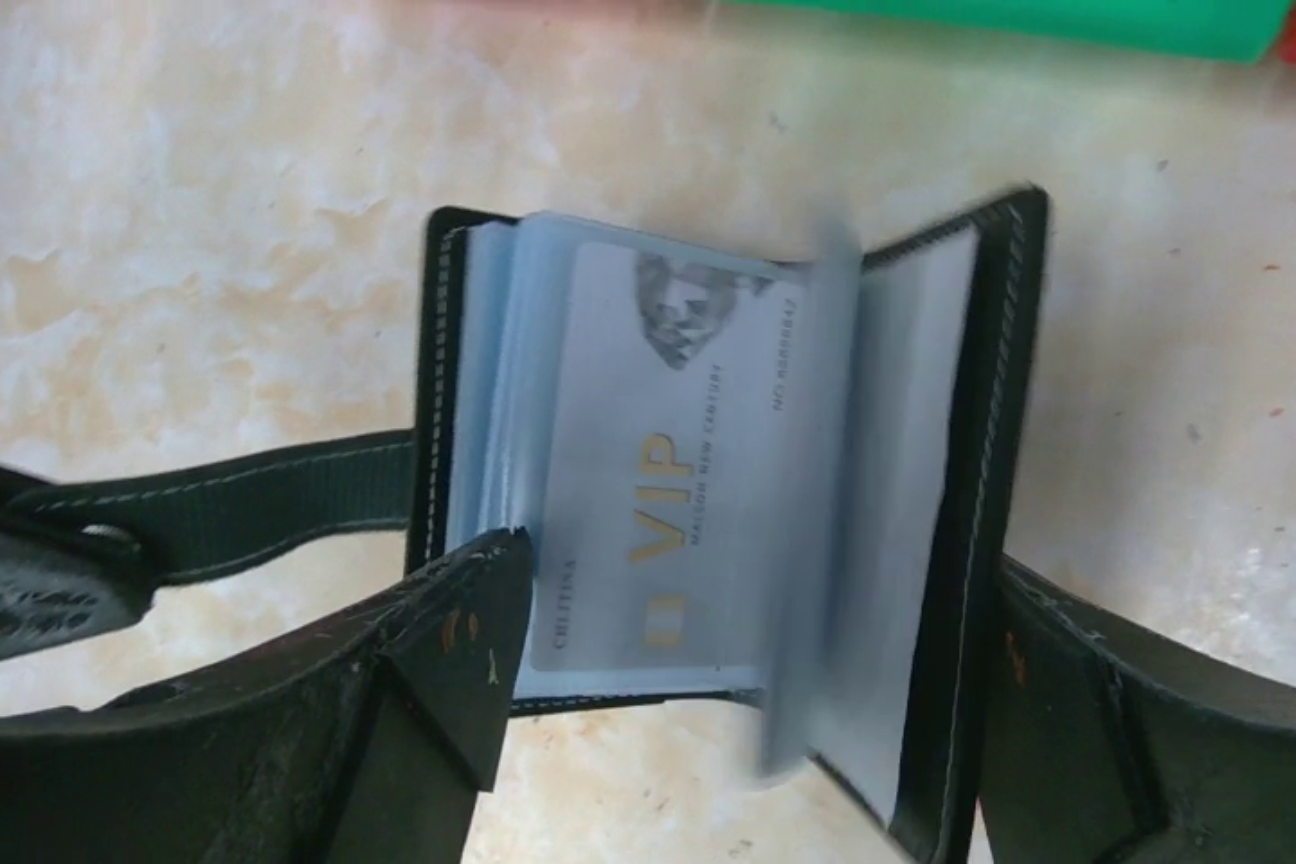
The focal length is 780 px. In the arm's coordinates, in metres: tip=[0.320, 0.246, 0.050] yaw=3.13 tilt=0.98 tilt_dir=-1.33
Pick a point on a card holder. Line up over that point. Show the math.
Card holder: pixel (909, 783)
Spot straight below the gripper: (728, 544)
Error right in the picture ≈ 0.036 m
Error up in the picture ≈ -0.033 m
Picture right, in the arm's axes = (cos(yaw), sin(yaw)) = (cos(3.13), sin(3.13)) = (-1.000, 0.012)
Picture up, in the arm's axes = (-sin(yaw), cos(yaw)) = (-0.012, -1.000)
Move = error right · picture right + error up · picture up = 0.036 · (-1.000, 0.012) + (-0.033) · (-0.012, -1.000) = (-0.036, 0.033) m
Goal = tip + move = (0.320, 0.246) + (-0.036, 0.033) = (0.284, 0.279) m
Length of the move = √((-0.036)² + 0.033²) = 0.049 m
Lined up to begin with (within 0.02 m)? 0.049 ≥ 0.02, so no
